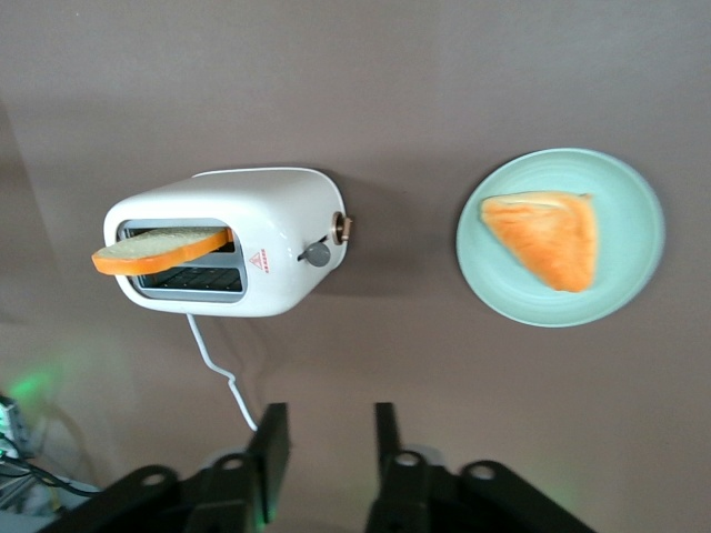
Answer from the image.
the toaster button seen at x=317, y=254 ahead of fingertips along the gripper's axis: 25.6 cm
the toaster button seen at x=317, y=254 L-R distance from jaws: 3.2 cm to the left
